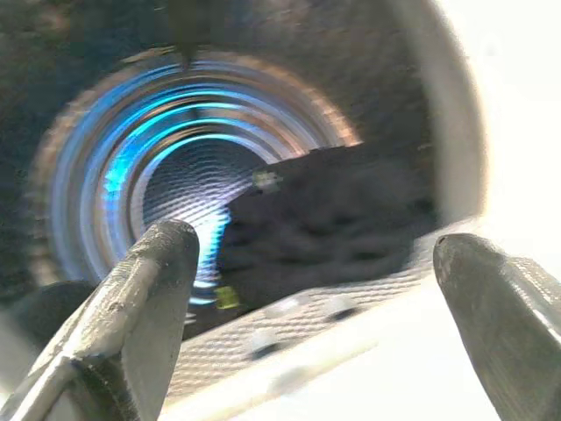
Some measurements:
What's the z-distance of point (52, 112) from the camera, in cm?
Around 57.1 centimetres

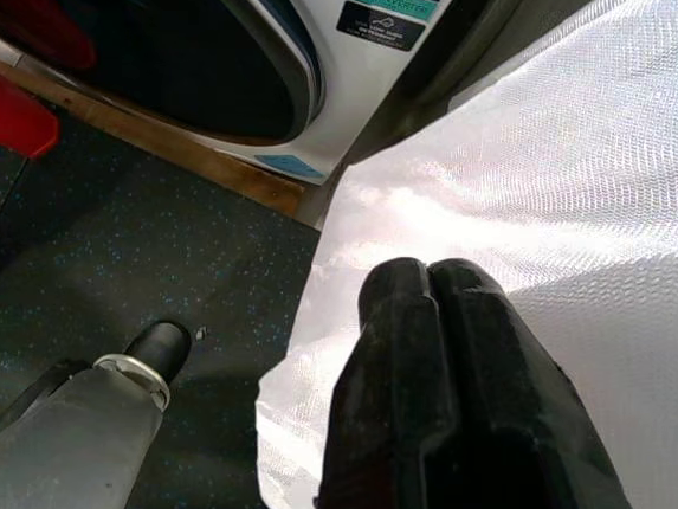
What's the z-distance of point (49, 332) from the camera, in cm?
Around 62.5 centimetres

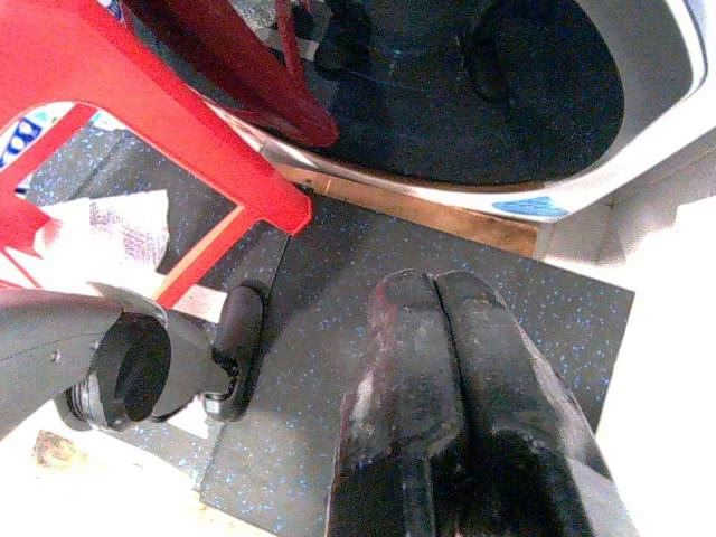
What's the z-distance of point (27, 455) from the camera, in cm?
Around 69.5 centimetres

